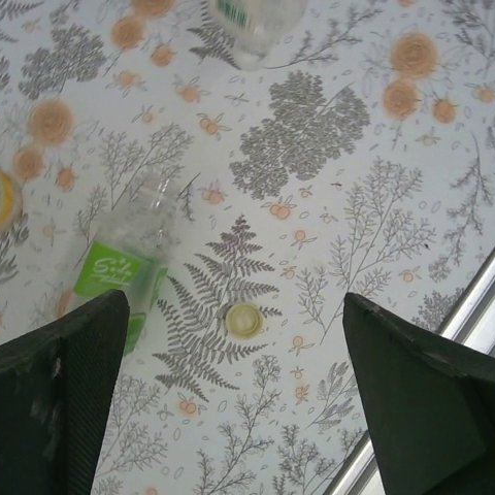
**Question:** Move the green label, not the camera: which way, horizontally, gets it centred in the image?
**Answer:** right

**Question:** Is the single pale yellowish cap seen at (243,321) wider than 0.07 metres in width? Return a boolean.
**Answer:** false

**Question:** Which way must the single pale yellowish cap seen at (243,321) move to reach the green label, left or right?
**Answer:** left

